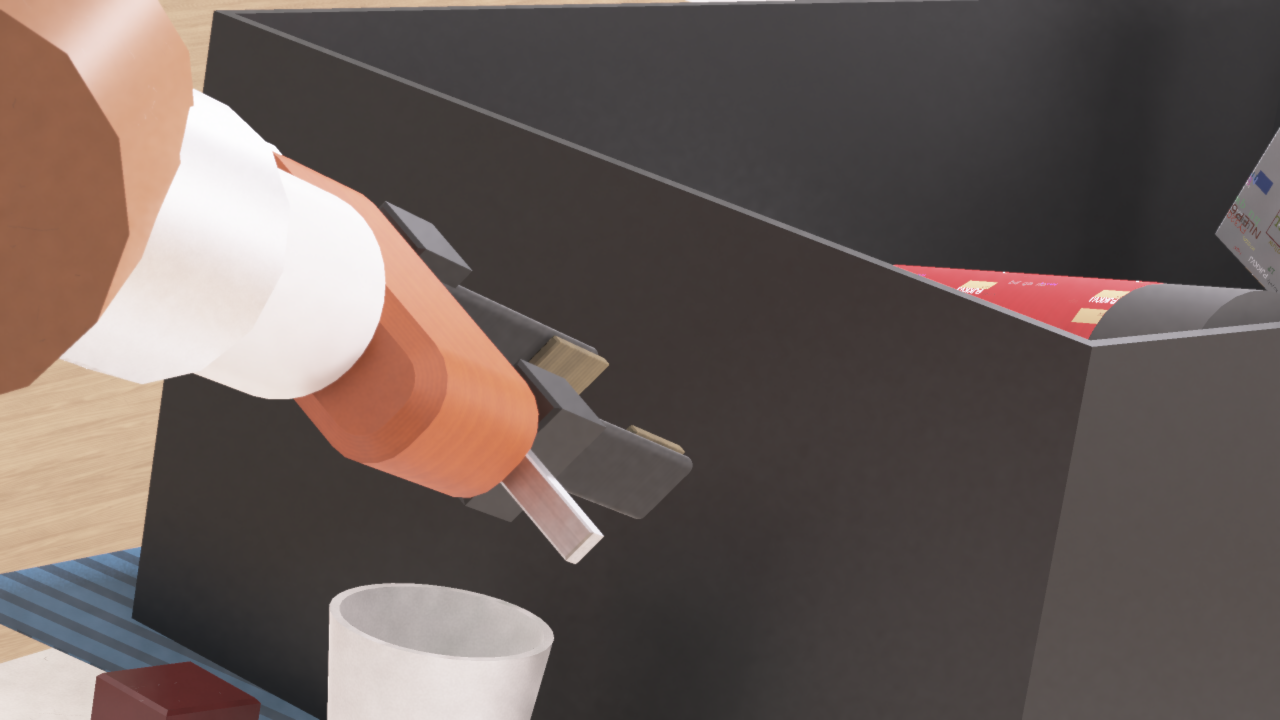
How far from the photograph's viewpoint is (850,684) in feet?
4.436

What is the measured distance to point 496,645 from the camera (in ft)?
4.619

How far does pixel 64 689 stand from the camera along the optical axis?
152.2 centimetres

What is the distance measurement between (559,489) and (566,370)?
0.108m

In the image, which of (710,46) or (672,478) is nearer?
(672,478)

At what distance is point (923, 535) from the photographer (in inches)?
52.24

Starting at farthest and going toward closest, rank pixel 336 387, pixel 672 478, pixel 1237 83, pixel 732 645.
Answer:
pixel 1237 83, pixel 732 645, pixel 672 478, pixel 336 387

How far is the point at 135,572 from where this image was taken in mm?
1650

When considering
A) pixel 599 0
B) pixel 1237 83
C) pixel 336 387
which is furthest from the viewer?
pixel 599 0

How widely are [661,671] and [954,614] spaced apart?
125 millimetres

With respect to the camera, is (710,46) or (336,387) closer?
(336,387)

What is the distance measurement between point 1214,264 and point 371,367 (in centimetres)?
114.4

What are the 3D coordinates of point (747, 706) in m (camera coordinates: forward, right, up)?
(1.384, 0.033, -0.106)

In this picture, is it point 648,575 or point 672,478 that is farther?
point 648,575

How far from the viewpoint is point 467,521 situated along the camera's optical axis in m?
1.470

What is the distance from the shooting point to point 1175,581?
1.336 metres

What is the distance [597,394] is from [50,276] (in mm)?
699

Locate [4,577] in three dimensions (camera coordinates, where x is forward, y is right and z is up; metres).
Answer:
(1.622, -0.227, -0.078)

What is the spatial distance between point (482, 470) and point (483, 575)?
57.2 centimetres

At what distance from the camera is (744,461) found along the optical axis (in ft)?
4.519

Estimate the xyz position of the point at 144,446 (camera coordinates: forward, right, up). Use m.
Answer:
(4.153, -0.453, -0.079)

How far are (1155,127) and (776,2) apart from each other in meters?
0.248

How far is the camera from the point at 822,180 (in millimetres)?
1778
